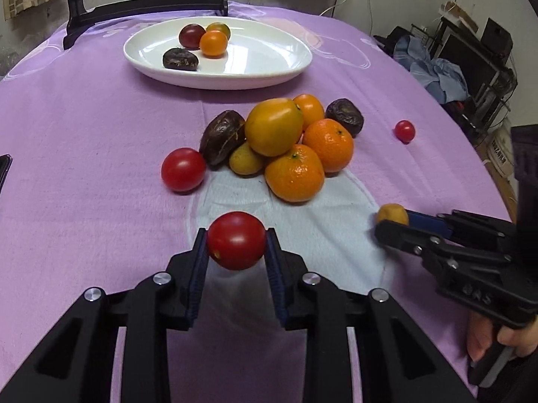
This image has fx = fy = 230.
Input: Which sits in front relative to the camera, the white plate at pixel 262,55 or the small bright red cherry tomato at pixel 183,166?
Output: The small bright red cherry tomato
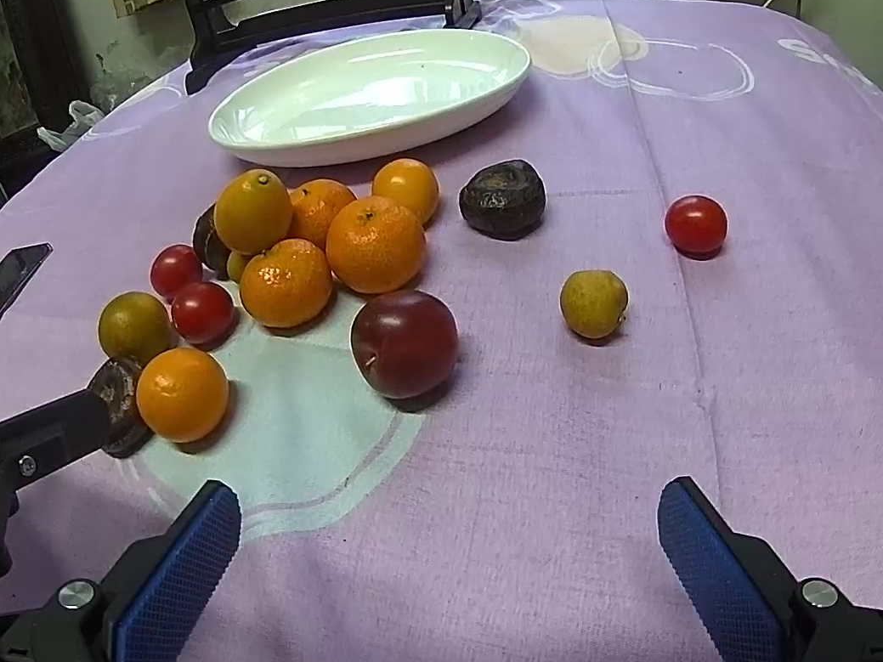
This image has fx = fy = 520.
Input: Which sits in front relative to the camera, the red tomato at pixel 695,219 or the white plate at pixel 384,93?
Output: The red tomato
